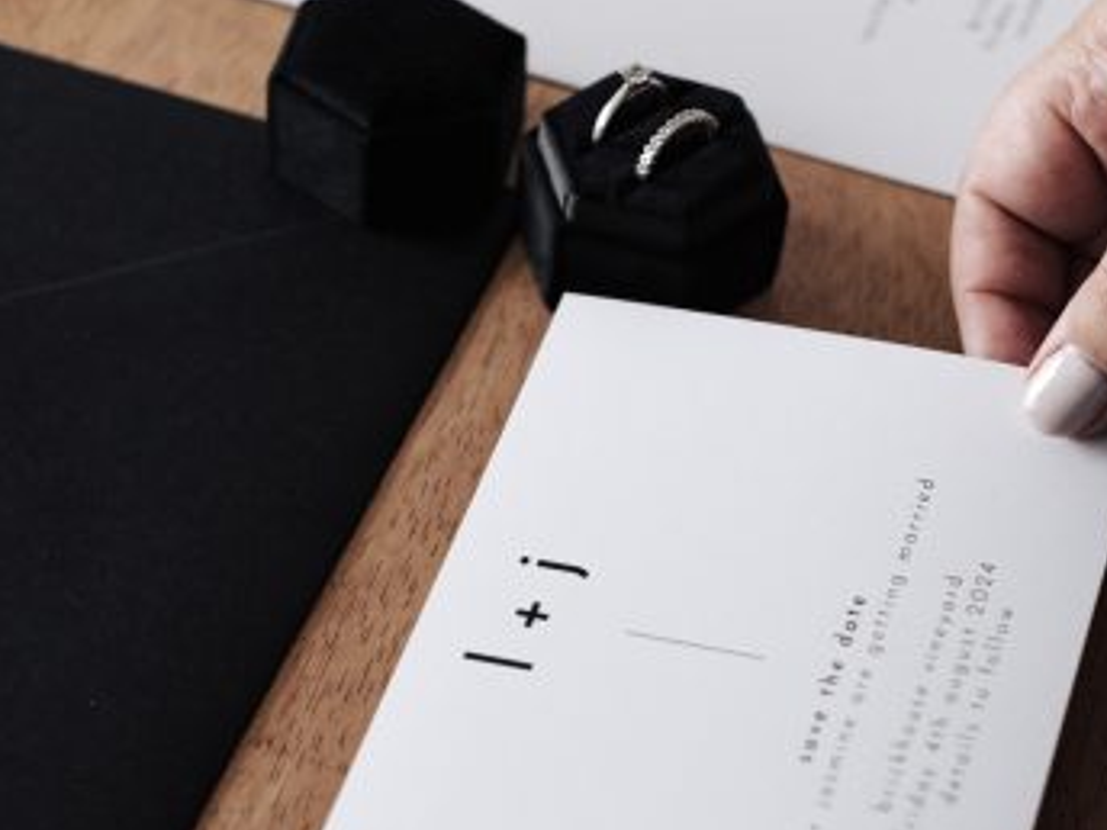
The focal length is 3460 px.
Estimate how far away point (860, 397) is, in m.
0.636
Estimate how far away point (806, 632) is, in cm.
60.2
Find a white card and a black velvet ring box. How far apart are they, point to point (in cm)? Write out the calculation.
White card: pixel (725, 690), depth ~ 59.5 cm
Black velvet ring box: pixel (661, 210), depth ~ 64.1 cm
Offset in the image plane ~ 9.0 cm
Depth offset = 64.1 - 59.5 = 4.6 cm
Total distance = sqrt(offset in the image plane**2 + depth offset**2) = sqrt(9.0**2 + 4.6**2) = 10.1 cm
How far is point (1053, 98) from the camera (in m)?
0.669
